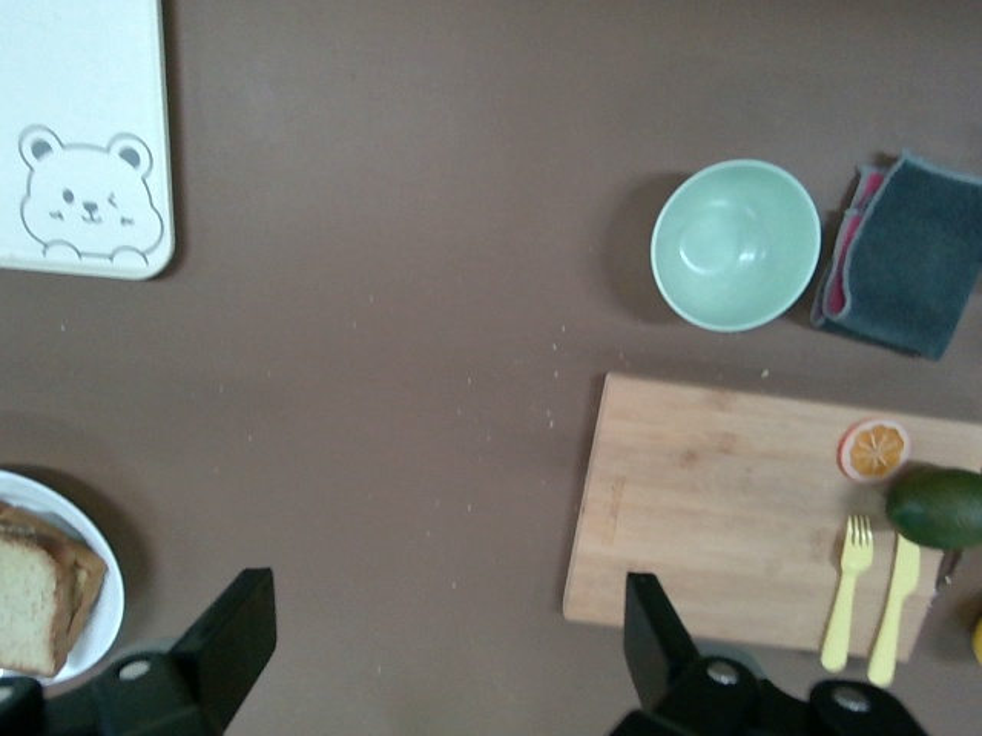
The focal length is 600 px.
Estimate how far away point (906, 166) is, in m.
0.437
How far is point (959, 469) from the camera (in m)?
0.461
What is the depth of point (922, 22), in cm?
42.6
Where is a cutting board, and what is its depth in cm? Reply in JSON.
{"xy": [717, 491], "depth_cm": 50.9}
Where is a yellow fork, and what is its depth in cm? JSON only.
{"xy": [856, 551], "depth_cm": 50.9}
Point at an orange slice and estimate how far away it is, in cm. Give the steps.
Location: (875, 448)
Edge pixels: (840, 450), (909, 450)
Size in the image = 909 − 840 = 69 px
Actual size ≈ 5.8 cm
Depth = focal length × actual size ÷ size in the image = 600 × 5.8 ÷ 69 = 50.4 cm
